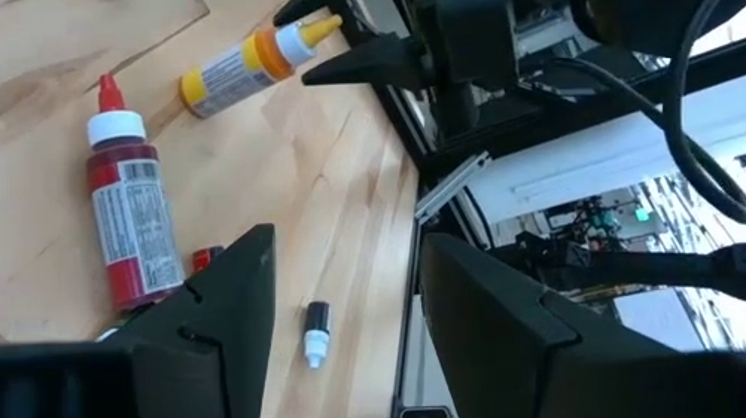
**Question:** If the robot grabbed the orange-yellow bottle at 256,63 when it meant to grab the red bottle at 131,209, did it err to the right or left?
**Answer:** right

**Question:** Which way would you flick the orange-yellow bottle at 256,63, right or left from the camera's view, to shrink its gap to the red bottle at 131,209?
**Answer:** left

